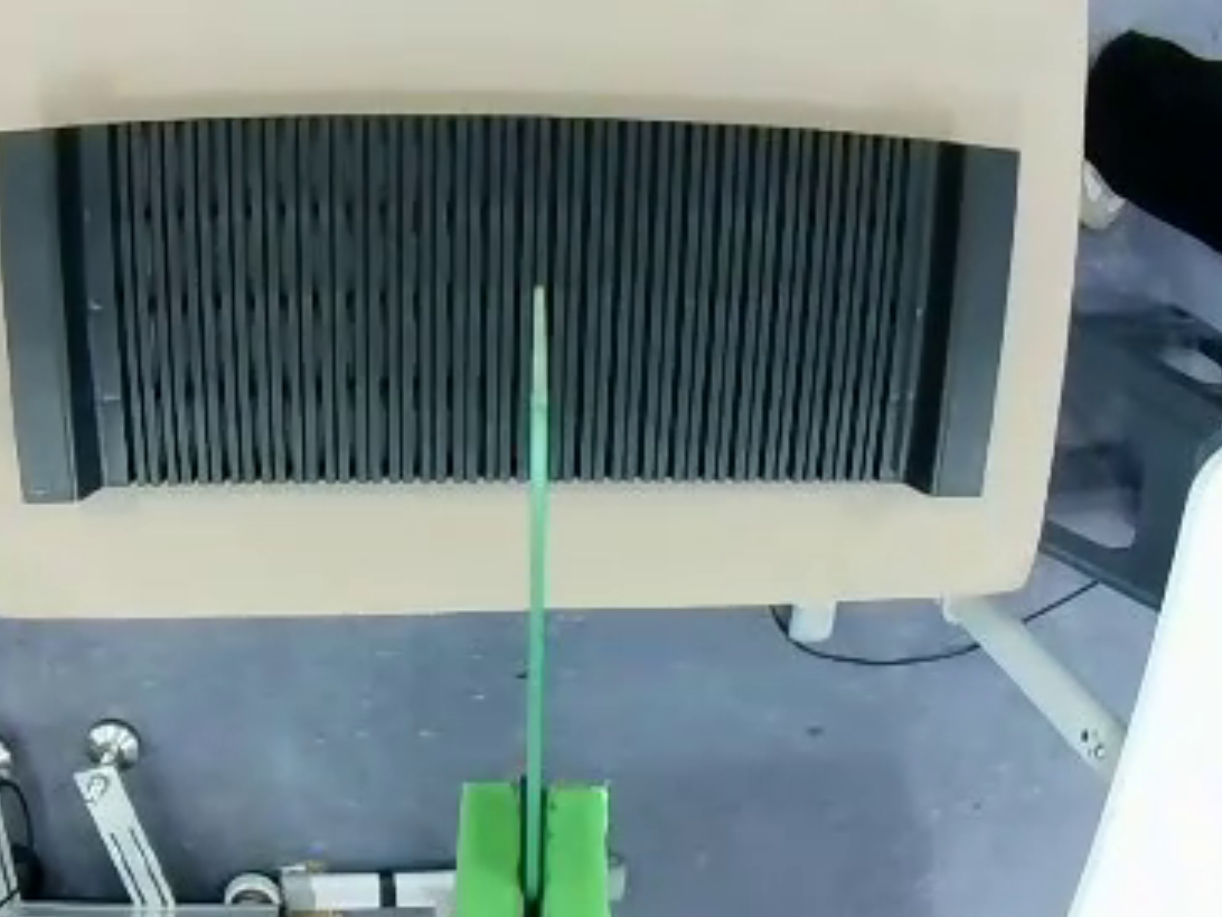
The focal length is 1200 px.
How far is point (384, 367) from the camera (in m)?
0.58
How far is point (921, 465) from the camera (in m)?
0.60
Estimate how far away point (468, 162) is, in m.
0.55
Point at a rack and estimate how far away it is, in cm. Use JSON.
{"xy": [280, 297], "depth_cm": 56.0}
